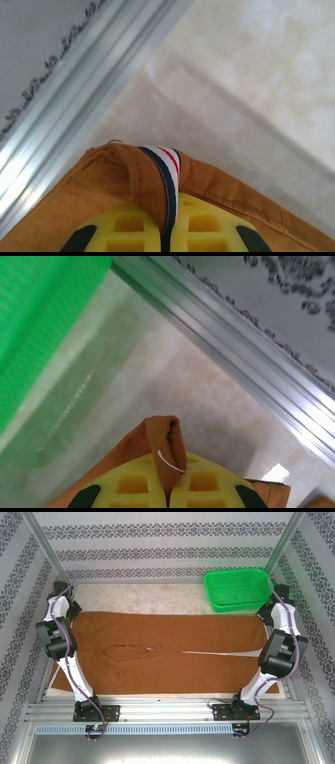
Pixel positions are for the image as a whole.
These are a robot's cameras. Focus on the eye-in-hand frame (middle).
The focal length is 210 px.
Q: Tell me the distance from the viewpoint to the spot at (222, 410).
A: ~20.6 cm
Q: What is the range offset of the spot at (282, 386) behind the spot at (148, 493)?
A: ~15.1 cm
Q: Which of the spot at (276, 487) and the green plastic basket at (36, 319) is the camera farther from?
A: the spot at (276, 487)
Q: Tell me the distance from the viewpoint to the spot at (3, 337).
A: ~12.8 cm
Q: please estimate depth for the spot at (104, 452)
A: ~21.9 cm
